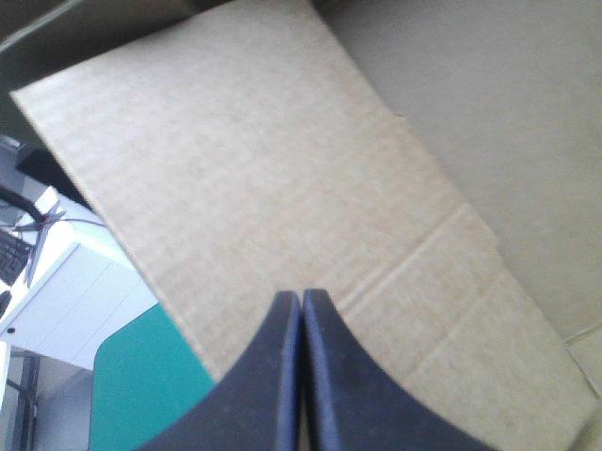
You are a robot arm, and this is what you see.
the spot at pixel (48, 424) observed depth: 6.8 ft
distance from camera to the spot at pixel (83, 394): 6.7 ft
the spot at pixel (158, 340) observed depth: 2.2 ft
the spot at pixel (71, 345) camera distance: 5.7 ft
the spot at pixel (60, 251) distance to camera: 5.2 ft
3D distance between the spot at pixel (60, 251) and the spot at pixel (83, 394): 2.7 ft
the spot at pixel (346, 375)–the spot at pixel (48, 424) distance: 8.1 ft
